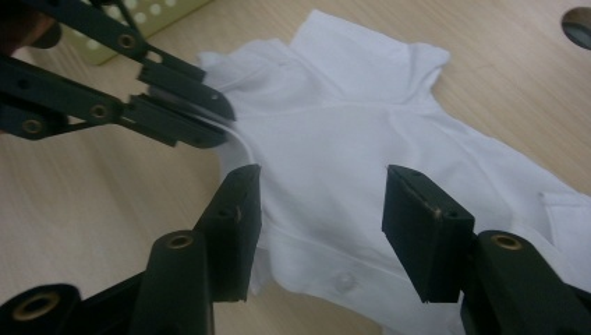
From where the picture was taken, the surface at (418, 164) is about 20.2 centimeters away.
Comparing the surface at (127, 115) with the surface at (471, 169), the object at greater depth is the surface at (471, 169).
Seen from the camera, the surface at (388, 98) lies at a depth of 23.9 centimeters.
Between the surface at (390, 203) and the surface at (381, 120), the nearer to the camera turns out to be the surface at (390, 203).
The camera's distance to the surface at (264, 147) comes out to 21.1 centimeters.
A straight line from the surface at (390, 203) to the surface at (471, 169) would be 12.3 centimeters long.
